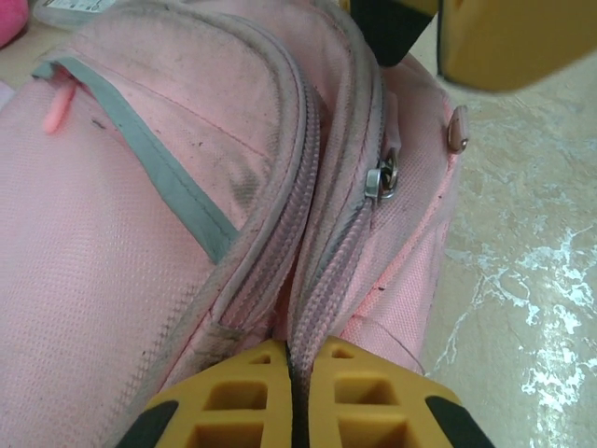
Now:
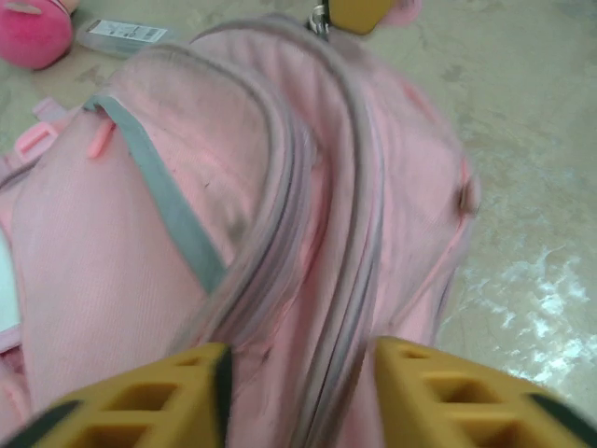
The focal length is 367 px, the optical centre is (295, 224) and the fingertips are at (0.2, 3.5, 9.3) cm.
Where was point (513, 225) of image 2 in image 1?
[531, 206]
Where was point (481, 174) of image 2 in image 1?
[492, 148]
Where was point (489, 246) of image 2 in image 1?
[505, 231]
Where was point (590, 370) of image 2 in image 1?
out of view
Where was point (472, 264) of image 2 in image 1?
[486, 252]
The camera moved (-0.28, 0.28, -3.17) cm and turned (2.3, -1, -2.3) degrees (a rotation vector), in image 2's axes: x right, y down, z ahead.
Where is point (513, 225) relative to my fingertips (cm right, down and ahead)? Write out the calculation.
In image 1: (531, 206)
Lens distortion: small
With the camera's turn undone = (531, 206) rotated by (-2.3, 1, 2.3) degrees = (540, 230)
Parallax in x = 540 - 513 = 27 px
Pixels from centre = 540 - 295 = 245 px
Depth = (focal length · move right - pixels from centre · move ahead) / parallax = (367 · (-0.28) - 245 · (-3.17)) / 27 = (-102.76 - (-776.65)) / 27 = 673.89 / 27 = 25.0 cm
Right of the camera ≈ 15.0 cm
Down from the camera ≈ 0.1 cm
From the fingertips = (right, down, depth) - fingertips = (15.0, 0.1, 25.0) - (0.2, 3.5, 9.3) = (14.8, -3.4, 15.7) cm
Between the fingers? no
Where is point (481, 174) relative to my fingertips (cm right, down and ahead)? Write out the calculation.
In image 1: (492, 148)
Lens distortion: small
With the camera's turn undone = (492, 148) rotated by (-2.3, 1, 2.3) degrees = (502, 171)
Parallax in x = 502 - 481 = 21 px
Pixels from centre = 502 - 295 = 207 px
Depth = (focal length · move right - pixels from centre · move ahead) / parallax = (367 · (-0.28) - 207 · (-3.17)) / 21 = (-102.76 - (-656.19)) / 21 = 553.43 / 21 = 26.4 cm
Right of the camera ≈ 13.6 cm
Down from the camera ≈ -3.6 cm
From the fingertips = (right, down, depth) - fingertips = (13.6, -3.6, 26.4) - (0.2, 3.5, 9.3) = (13.4, -7.1, 17.1) cm
Between the fingers? no
